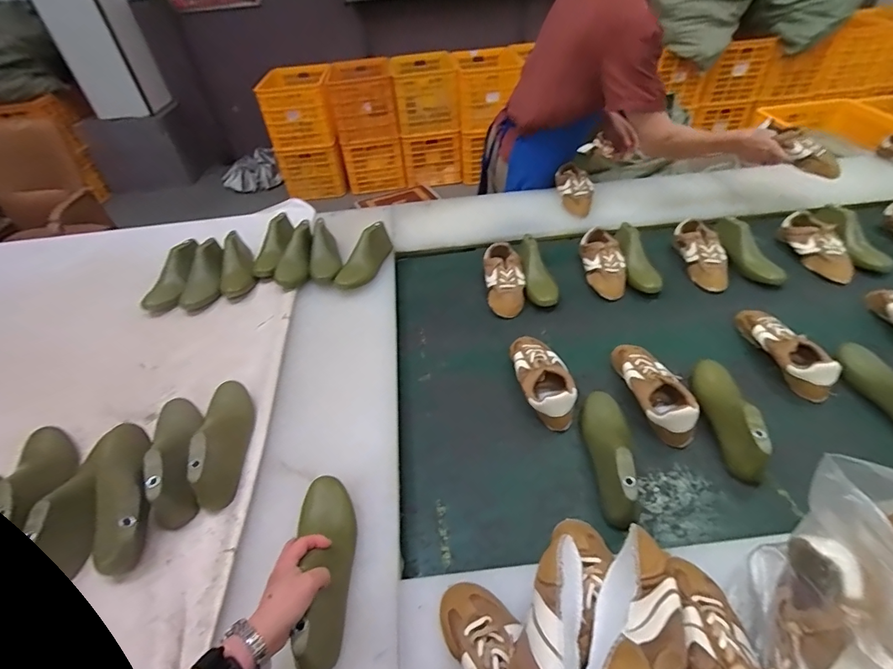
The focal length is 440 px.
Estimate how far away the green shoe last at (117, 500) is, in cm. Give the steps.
Opposite edges: (123, 423), (116, 577)
Physical size parallel to the image plane: about 23.0 cm
Size in pixels = sqrt((123 - 116)^2 + (577 - 423)^2) = 154 px
Distance from the camera = focal length * physical size / size in pixels = 440 * 23.0 / 154 = 65.7 cm
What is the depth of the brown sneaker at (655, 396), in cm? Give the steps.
Opposite edges: (621, 344), (686, 446)
Physical size parallel to the image plane: about 22.2 cm
Size in pixels = sqrt((686 - 621)^2 + (446 - 344)^2) = 121 px
Distance from the camera = focal length * physical size / size in pixels = 440 * 22.2 / 121 = 80.7 cm
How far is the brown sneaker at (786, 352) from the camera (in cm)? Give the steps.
Opposite edges: (737, 312), (830, 392)
Physical size parallel to the image plane: about 23.8 cm
Size in pixels = sqrt((830 - 737)^2 + (392 - 312)^2) = 123 px
Distance from the camera = focal length * physical size / size in pixels = 440 * 23.8 / 123 = 85.1 cm
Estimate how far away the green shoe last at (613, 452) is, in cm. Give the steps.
Opposite edges: (594, 390), (629, 526)
Physical size parallel to the image plane: about 22.5 cm
Size in pixels = sqrt((629 - 594)^2 + (526 - 390)^2) = 140 px
Distance from the camera = focal length * physical size / size in pixels = 440 * 22.5 / 140 = 70.7 cm
